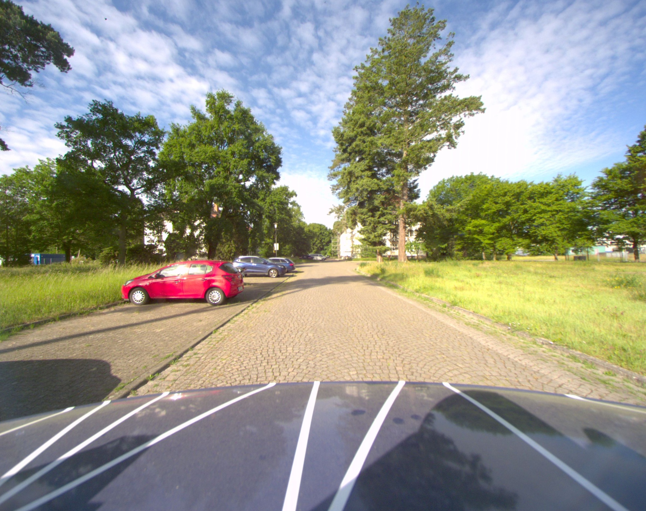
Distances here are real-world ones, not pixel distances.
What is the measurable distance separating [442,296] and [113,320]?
10.1 metres

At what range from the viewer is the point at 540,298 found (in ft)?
28.7

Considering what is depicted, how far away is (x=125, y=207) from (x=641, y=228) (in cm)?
4283

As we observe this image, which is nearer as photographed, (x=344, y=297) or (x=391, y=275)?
(x=344, y=297)

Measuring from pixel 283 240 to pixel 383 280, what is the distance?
58896mm

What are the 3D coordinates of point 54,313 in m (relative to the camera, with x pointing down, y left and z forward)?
(1.56, 7.22, 6.58)

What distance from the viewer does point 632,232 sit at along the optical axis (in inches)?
807

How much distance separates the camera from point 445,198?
4946cm

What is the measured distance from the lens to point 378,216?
2866cm

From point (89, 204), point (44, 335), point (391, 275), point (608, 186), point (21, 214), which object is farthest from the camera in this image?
point (21, 214)

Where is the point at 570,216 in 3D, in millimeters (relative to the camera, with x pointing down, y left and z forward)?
(-4104, -26206, 27330)

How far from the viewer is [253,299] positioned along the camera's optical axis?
10054mm

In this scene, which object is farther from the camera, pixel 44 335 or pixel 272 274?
pixel 272 274

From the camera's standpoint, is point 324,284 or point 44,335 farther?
point 324,284

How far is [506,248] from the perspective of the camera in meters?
33.0

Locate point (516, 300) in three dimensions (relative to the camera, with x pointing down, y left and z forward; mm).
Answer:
(1428, -6099, 8067)

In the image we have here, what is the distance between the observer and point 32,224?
35887 millimetres

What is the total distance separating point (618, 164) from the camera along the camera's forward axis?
78.3 ft

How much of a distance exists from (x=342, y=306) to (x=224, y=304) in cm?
436

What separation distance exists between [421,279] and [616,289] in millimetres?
7005

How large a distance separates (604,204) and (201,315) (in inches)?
1365

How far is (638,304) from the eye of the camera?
292 inches

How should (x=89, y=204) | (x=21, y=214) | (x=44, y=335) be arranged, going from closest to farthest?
(x=44, y=335), (x=89, y=204), (x=21, y=214)
